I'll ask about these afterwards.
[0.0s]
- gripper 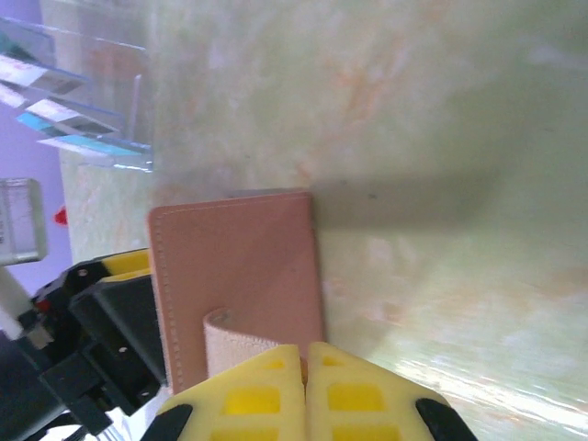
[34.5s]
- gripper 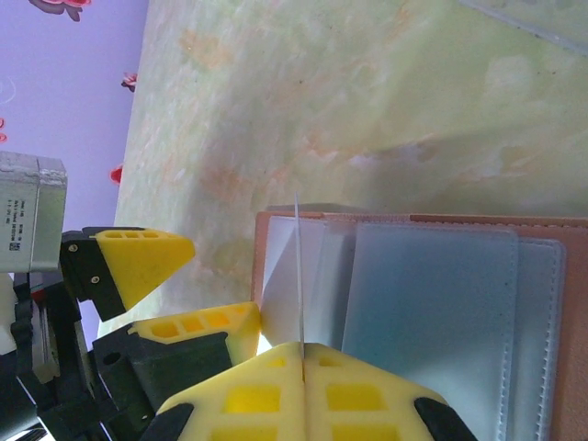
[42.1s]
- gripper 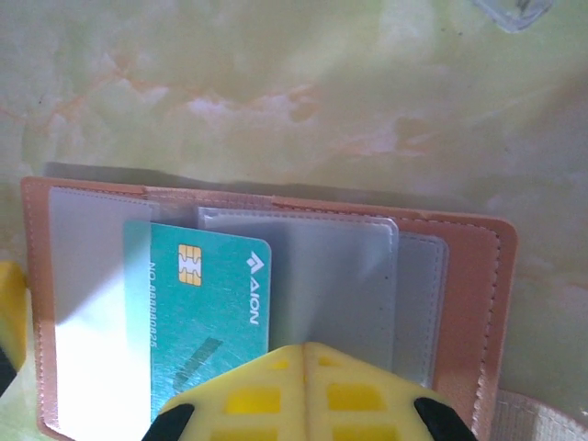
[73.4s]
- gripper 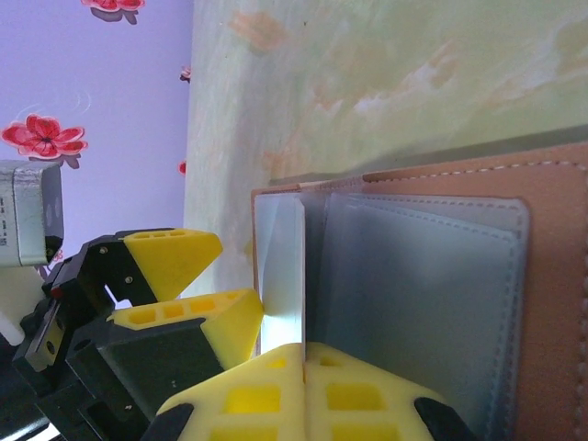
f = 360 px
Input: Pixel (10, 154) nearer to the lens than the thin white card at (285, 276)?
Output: No.
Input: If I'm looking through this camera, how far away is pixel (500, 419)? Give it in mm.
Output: About 64 millimetres.
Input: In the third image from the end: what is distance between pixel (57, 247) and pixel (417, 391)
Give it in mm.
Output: About 147 millimetres.
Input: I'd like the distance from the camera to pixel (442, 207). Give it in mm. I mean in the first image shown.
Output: About 132 millimetres.
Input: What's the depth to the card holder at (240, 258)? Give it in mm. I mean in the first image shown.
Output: About 142 millimetres.
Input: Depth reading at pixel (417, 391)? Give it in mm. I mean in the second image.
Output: About 66 millimetres.
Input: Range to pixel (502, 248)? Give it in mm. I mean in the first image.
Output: About 119 millimetres.
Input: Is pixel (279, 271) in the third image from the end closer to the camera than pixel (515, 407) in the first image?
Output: No.
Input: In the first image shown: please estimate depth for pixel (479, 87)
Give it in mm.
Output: About 118 millimetres.
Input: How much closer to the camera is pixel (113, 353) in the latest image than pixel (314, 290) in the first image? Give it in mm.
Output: 52 millimetres.
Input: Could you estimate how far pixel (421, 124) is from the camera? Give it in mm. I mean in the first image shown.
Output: About 134 millimetres.
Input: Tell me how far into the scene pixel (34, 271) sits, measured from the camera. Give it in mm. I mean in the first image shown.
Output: About 603 millimetres.
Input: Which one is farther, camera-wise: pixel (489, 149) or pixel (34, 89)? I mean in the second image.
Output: Pixel (34, 89).
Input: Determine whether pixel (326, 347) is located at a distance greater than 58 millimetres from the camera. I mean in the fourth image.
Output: Yes.
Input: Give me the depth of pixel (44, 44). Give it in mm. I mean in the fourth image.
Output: About 581 millimetres.
